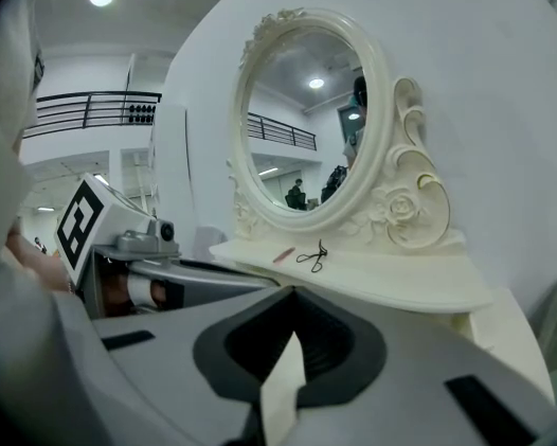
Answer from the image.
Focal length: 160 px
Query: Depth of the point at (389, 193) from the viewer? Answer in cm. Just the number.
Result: 23.7
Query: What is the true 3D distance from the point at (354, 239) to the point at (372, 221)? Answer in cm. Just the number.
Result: 5.8
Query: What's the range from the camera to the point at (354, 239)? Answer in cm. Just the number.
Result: 31.9
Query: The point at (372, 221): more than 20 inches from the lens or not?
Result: nope
